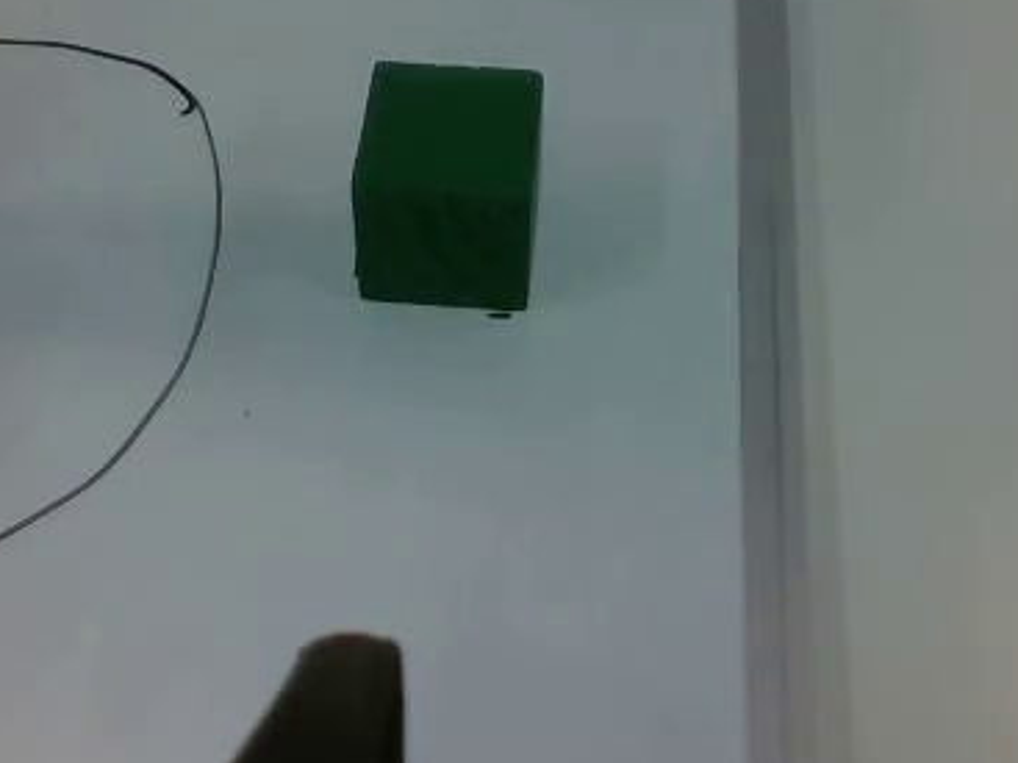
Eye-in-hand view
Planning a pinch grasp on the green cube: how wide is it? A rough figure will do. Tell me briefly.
The true width of the green cube is 5cm.
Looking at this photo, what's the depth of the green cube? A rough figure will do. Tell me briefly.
The scene depth at the green cube is 45cm.
